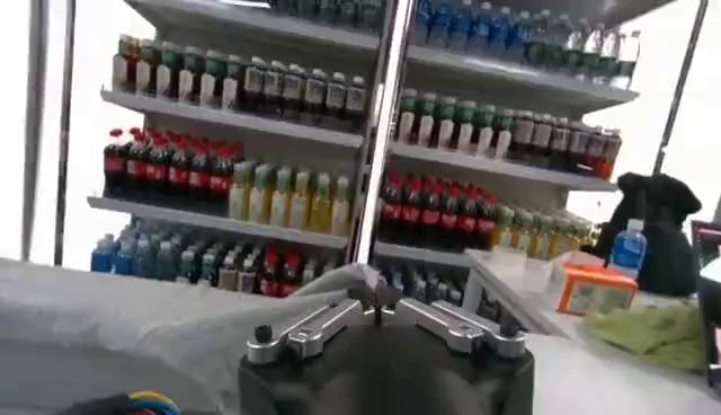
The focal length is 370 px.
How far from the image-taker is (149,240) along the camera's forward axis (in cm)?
134.6

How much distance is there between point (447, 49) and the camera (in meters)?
1.333

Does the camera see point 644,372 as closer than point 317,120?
Yes

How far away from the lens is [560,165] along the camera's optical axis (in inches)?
55.75

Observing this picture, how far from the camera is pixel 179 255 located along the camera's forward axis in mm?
1369

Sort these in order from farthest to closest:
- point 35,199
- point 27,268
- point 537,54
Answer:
point 35,199
point 537,54
point 27,268

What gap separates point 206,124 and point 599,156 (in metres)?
1.564

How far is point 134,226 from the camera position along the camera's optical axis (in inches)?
59.94

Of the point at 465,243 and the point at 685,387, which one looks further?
the point at 465,243

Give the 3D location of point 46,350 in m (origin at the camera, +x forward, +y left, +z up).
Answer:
(0.366, 0.315, -0.134)

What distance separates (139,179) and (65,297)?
36.53 inches

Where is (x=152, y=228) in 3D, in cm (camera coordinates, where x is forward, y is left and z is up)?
(148.5, 85.1, -5.4)

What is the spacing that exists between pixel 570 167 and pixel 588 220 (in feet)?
0.844

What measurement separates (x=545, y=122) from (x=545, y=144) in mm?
85

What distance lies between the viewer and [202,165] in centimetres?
128.1

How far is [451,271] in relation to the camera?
5.113 feet

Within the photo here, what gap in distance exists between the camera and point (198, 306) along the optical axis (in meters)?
0.509

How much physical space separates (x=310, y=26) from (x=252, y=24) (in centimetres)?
19.7

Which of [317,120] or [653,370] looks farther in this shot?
[317,120]

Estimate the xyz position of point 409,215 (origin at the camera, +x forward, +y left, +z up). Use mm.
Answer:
(1342, -159, -4)

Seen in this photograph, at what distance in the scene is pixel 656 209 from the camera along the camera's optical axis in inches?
44.48

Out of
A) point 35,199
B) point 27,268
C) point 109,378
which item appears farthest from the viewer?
point 35,199

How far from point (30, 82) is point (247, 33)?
119.3 centimetres
